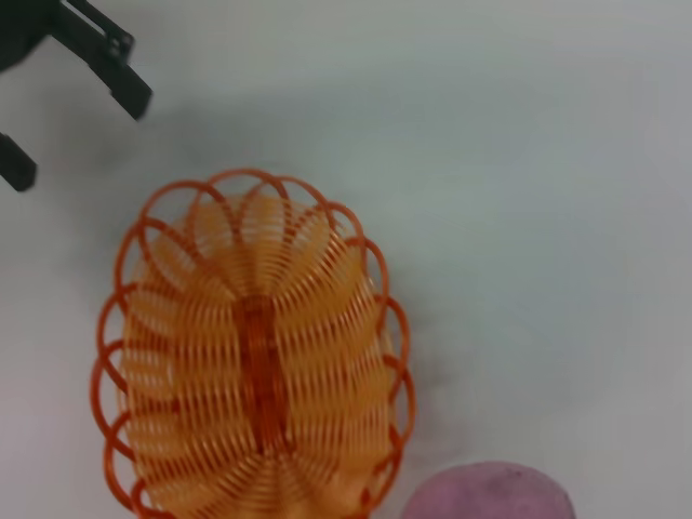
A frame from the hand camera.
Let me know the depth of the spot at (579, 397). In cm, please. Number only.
29.9
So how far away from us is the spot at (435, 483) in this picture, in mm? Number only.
272
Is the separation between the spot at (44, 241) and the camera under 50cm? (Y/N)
Y
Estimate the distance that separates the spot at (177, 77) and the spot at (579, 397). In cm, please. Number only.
29.3
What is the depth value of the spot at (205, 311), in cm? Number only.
30.7
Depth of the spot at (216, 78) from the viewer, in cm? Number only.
40.5
